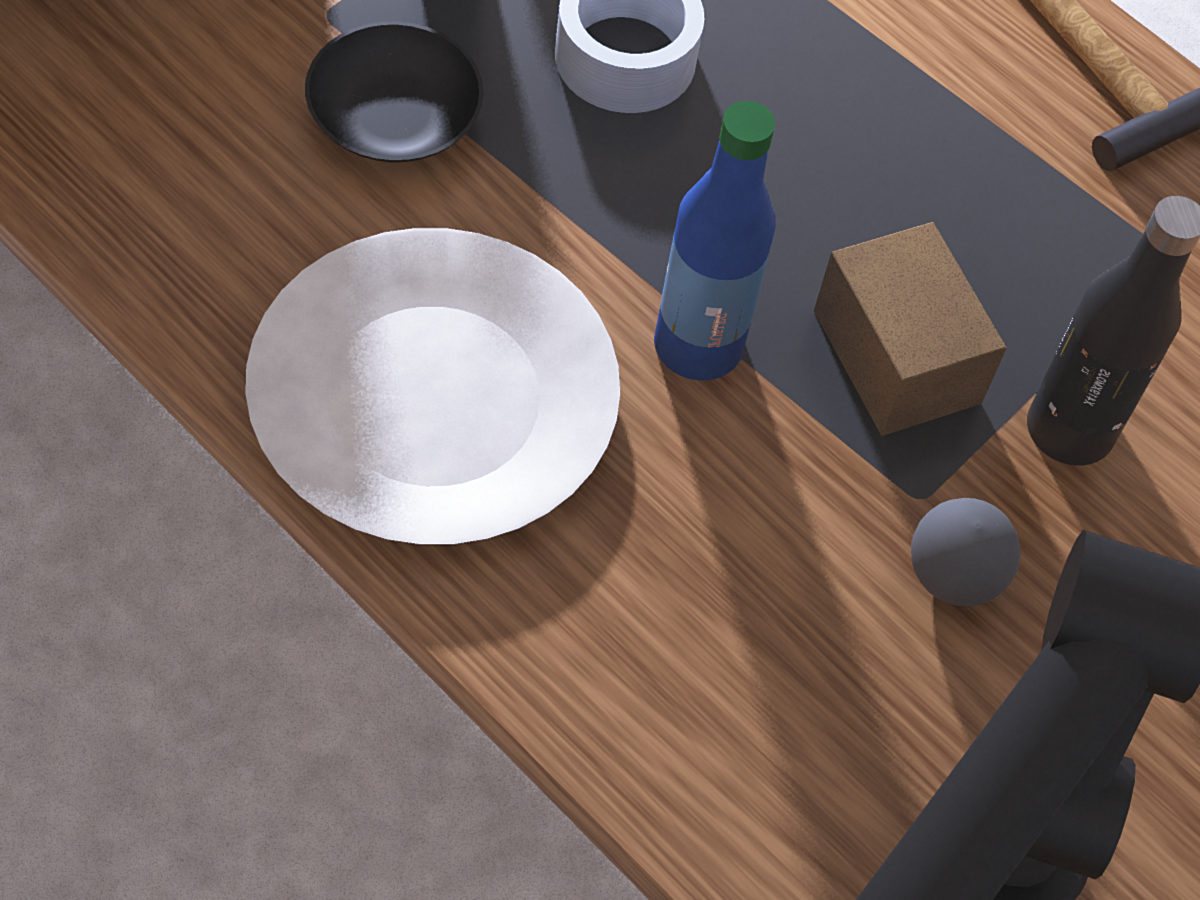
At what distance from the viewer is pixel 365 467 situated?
1.39m

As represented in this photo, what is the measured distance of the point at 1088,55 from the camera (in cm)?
160.4

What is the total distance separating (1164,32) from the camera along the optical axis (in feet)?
9.40

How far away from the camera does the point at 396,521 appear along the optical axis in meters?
1.36

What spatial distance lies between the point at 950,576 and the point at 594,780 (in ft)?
0.81

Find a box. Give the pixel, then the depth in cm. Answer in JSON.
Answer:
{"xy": [908, 328], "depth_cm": 140.3}

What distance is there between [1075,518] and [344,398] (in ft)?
1.56

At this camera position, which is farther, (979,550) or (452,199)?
(452,199)

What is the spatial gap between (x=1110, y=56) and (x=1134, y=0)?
1371mm

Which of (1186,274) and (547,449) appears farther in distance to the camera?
(1186,274)

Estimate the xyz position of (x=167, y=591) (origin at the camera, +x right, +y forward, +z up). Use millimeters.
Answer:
(-457, 2337, -149)

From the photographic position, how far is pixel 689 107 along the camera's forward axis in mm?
1568

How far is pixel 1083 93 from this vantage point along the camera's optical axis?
5.272ft

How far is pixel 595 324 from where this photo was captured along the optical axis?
144.1 centimetres

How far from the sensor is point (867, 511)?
4.634ft

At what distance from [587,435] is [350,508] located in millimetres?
158

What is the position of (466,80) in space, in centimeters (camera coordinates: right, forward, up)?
(-9.3, 154.0, 25.7)

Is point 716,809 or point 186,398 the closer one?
point 716,809
